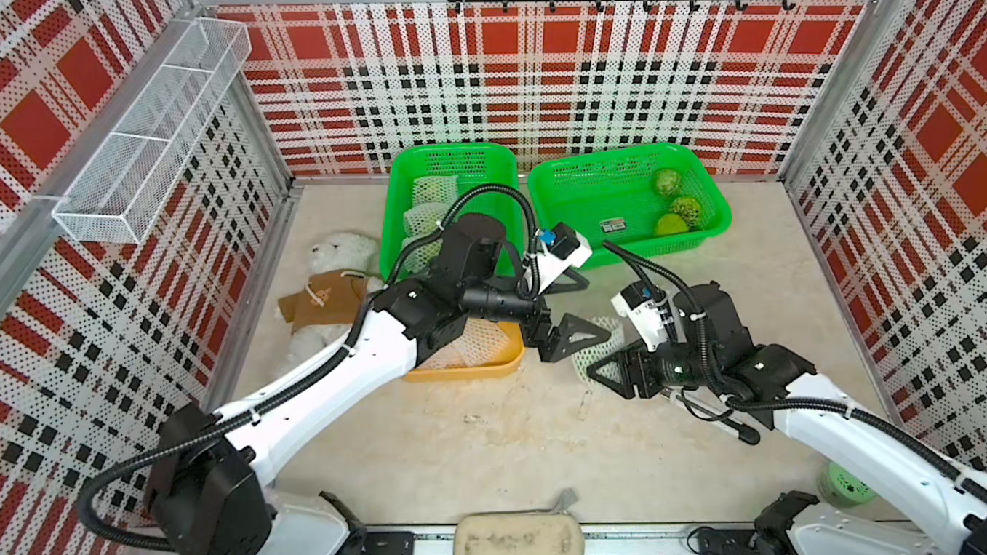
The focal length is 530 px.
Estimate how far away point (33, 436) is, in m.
0.623
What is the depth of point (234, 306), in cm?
106.7
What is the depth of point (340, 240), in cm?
103.3
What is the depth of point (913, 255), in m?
0.893
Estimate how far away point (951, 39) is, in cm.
81.7
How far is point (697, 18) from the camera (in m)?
0.988
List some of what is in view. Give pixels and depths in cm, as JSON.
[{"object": "beige sponge block", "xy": [498, 546], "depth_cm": 72.2}]
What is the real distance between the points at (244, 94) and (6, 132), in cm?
50.2
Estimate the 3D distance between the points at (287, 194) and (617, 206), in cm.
76.1
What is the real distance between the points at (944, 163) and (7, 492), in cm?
131.2
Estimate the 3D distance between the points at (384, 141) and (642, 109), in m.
0.580
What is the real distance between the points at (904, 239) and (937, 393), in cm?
25.1
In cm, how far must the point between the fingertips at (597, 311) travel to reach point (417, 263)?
24.2
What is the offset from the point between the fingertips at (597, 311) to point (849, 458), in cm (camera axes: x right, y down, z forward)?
20.7, 10.8, -19.1
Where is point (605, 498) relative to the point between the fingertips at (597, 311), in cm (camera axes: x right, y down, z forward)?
3.0, 30.0, 11.4
